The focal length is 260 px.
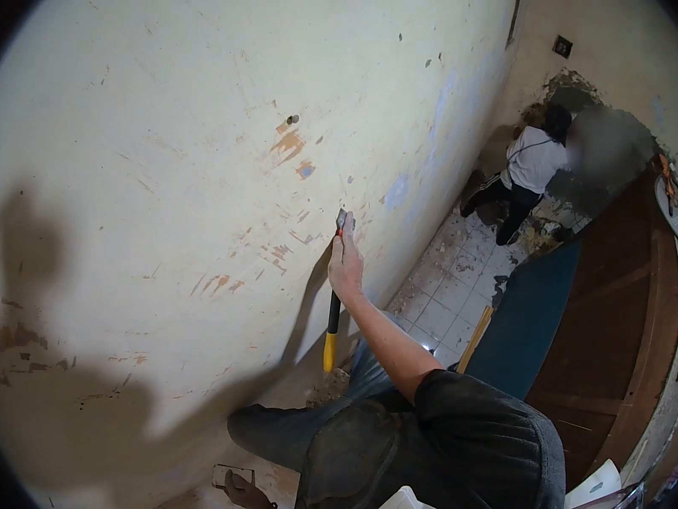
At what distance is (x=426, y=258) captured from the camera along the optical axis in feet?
8.498

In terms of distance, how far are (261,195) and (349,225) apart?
0.806 ft

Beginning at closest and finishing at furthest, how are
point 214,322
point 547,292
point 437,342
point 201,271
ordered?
1. point 201,271
2. point 214,322
3. point 547,292
4. point 437,342

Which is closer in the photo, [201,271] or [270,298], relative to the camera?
[201,271]

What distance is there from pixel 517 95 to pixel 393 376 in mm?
2466

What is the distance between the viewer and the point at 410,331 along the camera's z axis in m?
2.336

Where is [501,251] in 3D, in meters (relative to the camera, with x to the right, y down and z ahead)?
(1.843, -0.042, 2.549)

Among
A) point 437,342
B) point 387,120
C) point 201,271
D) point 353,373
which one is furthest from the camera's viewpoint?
point 437,342

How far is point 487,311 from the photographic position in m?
2.224

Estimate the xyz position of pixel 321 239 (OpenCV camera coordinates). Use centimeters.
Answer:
(-3.2, -2.7, 48.2)

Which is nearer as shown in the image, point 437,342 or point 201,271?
point 201,271

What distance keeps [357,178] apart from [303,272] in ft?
0.664

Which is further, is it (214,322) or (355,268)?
(355,268)

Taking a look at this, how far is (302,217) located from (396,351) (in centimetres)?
26.9

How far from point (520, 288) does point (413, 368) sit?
207.0 centimetres

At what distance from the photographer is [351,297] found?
47.5cm

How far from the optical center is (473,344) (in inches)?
85.38

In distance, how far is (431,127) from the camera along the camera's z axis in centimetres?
63.7

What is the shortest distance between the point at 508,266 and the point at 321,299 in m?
2.601

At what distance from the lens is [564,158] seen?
1304 mm

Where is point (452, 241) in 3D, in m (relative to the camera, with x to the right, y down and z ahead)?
(1.214, -0.145, 2.620)

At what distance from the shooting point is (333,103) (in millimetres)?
281

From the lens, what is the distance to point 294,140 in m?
0.271
